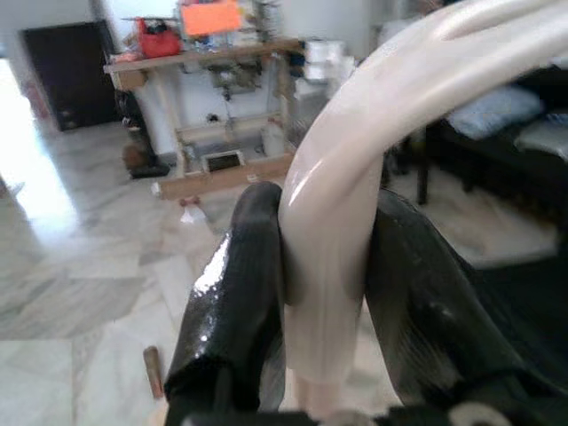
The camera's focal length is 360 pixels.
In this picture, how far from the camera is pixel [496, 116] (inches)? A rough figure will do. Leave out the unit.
44
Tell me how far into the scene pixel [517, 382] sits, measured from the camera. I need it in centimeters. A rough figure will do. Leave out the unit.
8
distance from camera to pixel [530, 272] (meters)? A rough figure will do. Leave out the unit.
0.85
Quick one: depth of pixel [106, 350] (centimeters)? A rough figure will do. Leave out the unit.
107
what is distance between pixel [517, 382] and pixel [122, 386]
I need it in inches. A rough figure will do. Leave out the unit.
43
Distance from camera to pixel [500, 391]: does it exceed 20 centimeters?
no
